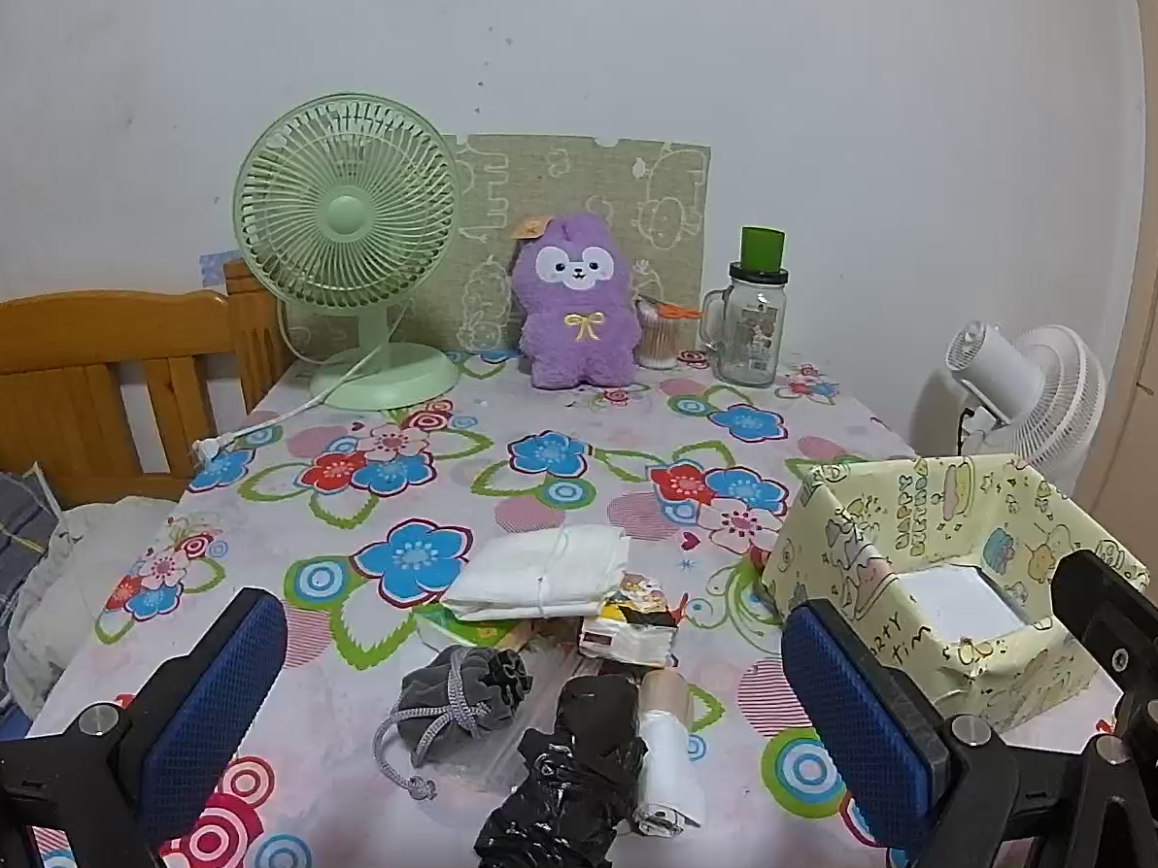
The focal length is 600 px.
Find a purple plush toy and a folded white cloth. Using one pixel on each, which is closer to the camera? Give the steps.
Purple plush toy: at (579, 303), depth ≈ 66.4 cm
Folded white cloth: at (540, 571), depth ≈ 30.4 cm
Comparison: 30.4 < 66.4
Closer to the camera: folded white cloth
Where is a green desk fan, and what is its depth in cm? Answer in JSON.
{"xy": [351, 229], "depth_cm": 50.3}
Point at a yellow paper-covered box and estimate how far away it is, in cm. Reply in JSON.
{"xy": [953, 589], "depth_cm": 33.6}
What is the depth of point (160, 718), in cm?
6.4
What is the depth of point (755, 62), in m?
0.657
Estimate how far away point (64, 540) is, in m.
0.585
